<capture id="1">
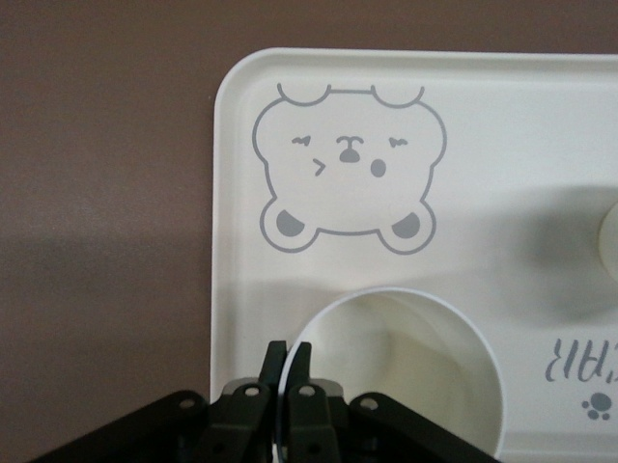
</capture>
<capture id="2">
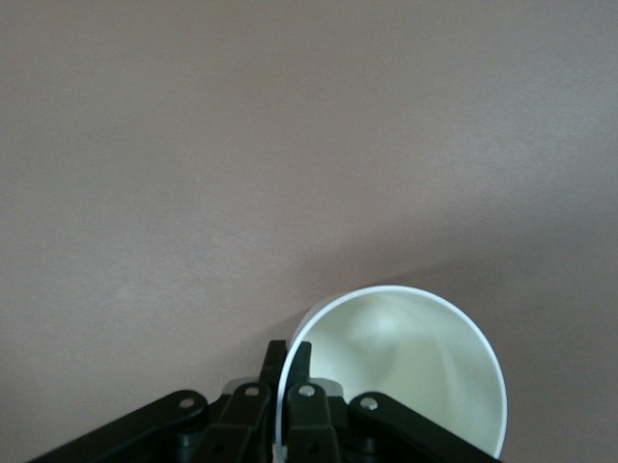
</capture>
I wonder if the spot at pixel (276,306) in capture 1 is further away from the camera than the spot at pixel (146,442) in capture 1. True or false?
true
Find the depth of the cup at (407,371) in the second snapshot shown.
Depth: 191 mm.
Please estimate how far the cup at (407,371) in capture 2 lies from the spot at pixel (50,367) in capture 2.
I'd say 207 mm.
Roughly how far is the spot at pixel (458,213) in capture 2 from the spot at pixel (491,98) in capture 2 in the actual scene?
About 74 mm.
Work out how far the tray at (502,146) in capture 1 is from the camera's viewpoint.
The camera is 201 mm from the tray at (502,146) in capture 1.
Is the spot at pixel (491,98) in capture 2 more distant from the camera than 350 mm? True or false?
false
